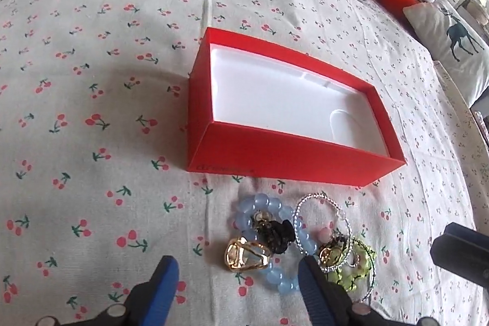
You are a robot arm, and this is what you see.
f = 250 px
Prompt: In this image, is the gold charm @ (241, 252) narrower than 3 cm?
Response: Yep

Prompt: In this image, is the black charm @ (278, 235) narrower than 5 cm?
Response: Yep

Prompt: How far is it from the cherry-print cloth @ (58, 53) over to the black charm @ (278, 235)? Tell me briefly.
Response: Just about 24.2 cm.

